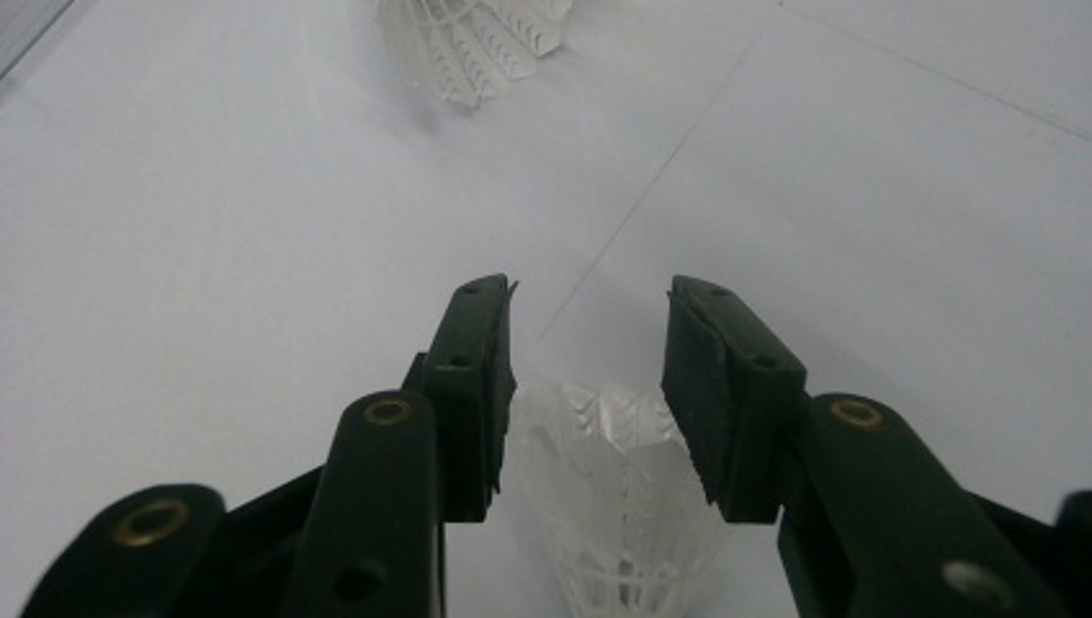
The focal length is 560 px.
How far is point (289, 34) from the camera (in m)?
0.21
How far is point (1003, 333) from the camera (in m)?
0.15
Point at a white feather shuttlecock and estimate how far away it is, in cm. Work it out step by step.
Location: (467, 45)
Edges: (390, 54), (547, 54)
Size in the image = 547 - 390 = 157 px
Physical size ≈ 5.7 cm
Depth = focal length · physical size / size in the image = 560 · 5.7 / 157 = 20.3 cm
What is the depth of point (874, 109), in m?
0.17
